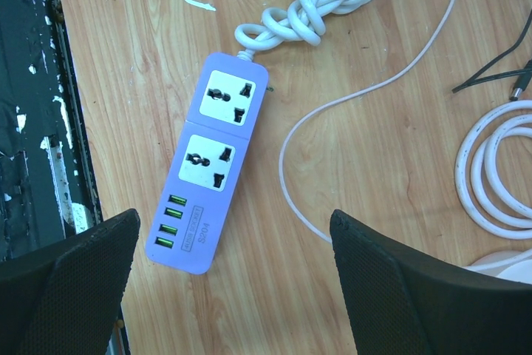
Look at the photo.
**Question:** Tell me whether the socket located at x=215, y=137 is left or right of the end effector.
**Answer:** Left.

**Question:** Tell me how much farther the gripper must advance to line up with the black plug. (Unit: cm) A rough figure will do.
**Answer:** 15cm ahead.

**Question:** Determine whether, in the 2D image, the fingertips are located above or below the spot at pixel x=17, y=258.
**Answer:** In the 2D image, the fingertips are above the spot at pixel x=17, y=258.

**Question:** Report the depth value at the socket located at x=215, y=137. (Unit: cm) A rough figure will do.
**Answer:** That's 23cm.

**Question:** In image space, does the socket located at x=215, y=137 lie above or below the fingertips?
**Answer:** The socket located at x=215, y=137 appears above the fingertips in the camera image.

